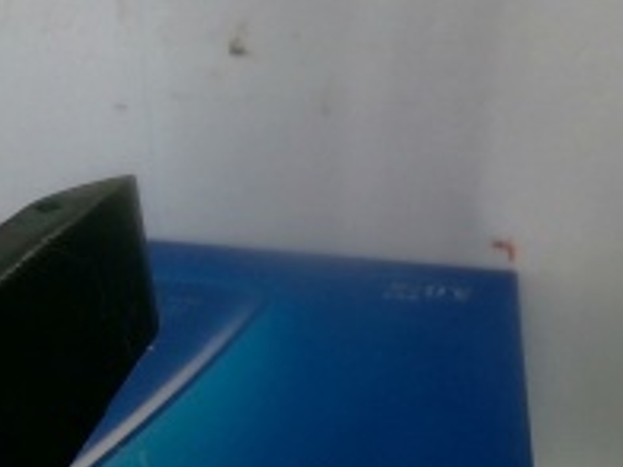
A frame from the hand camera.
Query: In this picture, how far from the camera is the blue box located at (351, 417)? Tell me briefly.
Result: Roughly 194 millimeters from the viewpoint.
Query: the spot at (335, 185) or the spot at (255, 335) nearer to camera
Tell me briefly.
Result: The spot at (255, 335) sits closer.
